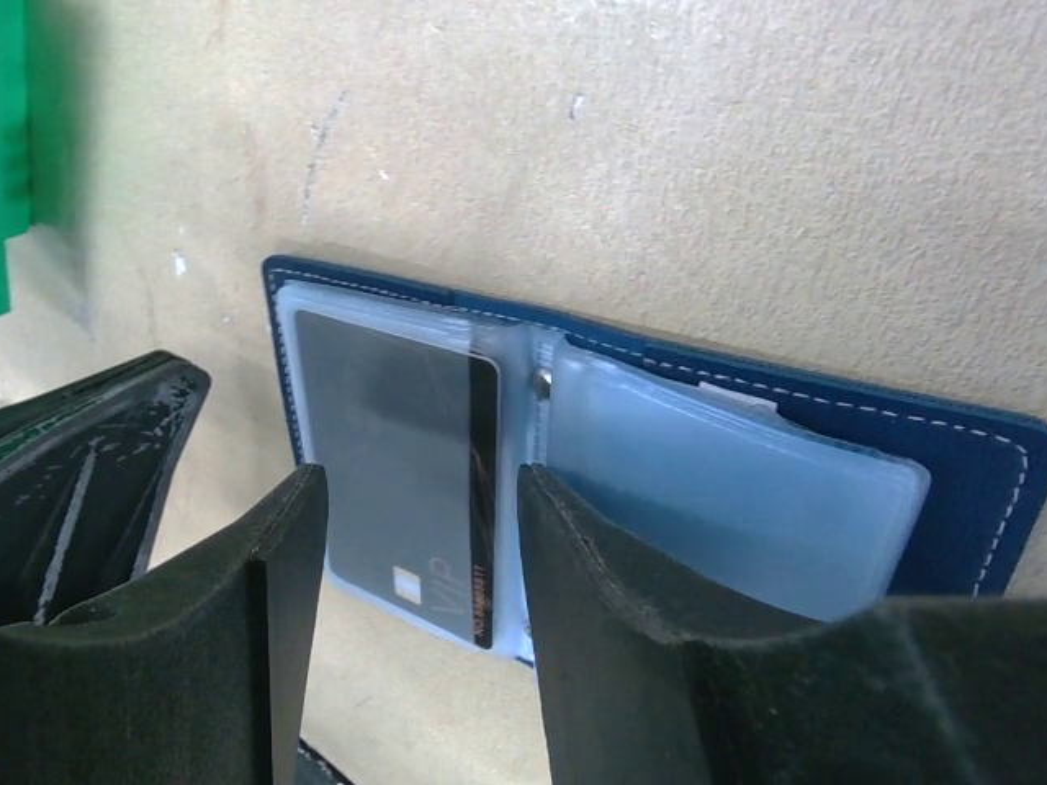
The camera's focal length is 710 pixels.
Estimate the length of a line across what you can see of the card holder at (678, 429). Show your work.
True span ≈ 15.0 cm
Edges: (291, 430), (1000, 588)
Apparent span = √((1000 - 291)² + (588 - 430)²) = 726 px
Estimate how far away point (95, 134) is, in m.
0.211
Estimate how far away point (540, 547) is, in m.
0.122
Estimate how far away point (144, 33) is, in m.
0.178
